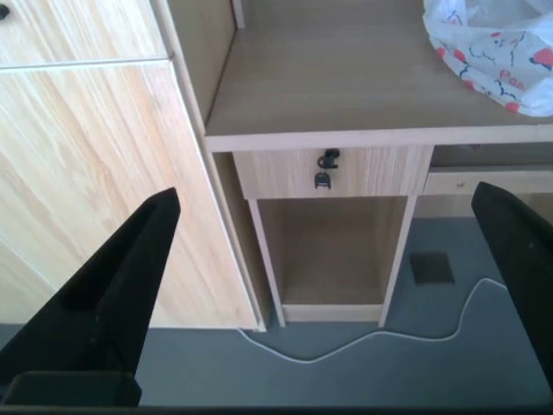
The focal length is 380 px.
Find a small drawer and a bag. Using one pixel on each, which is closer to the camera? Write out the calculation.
Small drawer: at (379, 171), depth ≈ 56.4 cm
Bag: at (538, 57), depth ≈ 45.7 cm
Depths: 45.7 < 56.4
Closer to the camera: bag
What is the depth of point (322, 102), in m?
0.543
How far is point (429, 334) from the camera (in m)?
1.014
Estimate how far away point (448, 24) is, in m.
0.555
